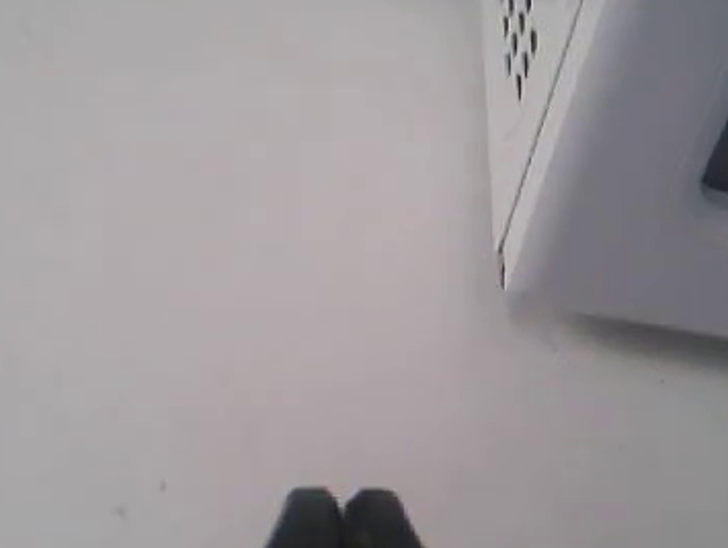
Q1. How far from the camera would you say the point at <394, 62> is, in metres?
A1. 0.621

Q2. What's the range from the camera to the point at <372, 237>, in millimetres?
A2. 455

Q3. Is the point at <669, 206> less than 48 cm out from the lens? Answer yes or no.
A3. yes

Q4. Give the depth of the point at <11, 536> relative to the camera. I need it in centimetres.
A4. 28.5

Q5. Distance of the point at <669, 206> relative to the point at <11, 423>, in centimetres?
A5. 23.0

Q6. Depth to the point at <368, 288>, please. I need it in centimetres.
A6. 42.2

